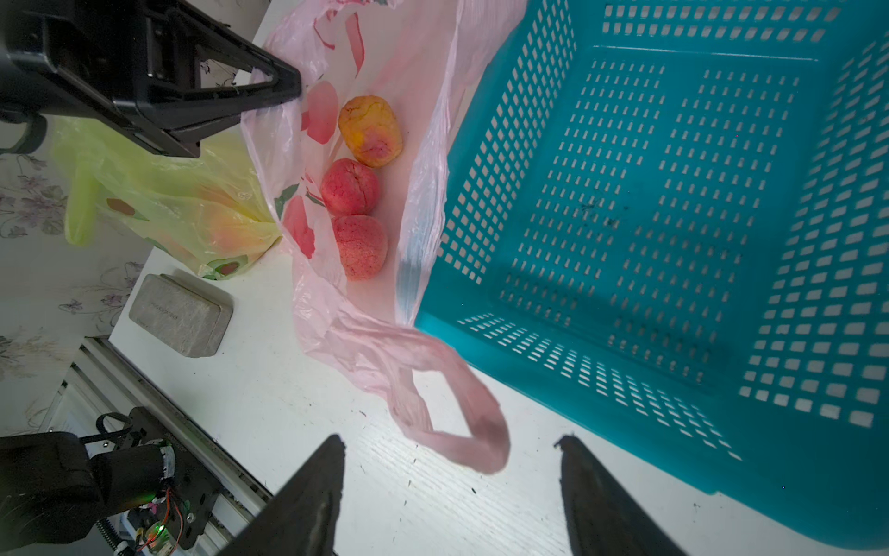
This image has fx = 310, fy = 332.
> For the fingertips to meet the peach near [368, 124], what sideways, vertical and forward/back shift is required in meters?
Left by 0.086 meters, up by 0.075 meters, forward by 0.298 meters
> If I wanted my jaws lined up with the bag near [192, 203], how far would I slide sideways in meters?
Left by 0.282 meters
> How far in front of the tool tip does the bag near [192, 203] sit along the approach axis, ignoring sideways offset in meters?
Roughly 0.272 meters
